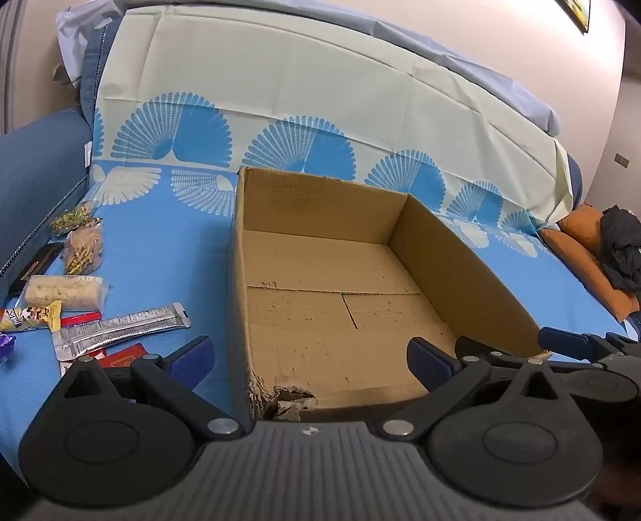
The distance from the camera to the silver bar wrapper @ [120, 331] is 0.257 m.
Of the two, the backrest @ [321, 80] and pixel [474, 264], the one nearest the camera is pixel [474, 264].
Of the two, pixel [194, 364] and pixel [269, 18], the farther is pixel [269, 18].
Pixel [310, 169] lies at roughly 0.664 m from the camera.
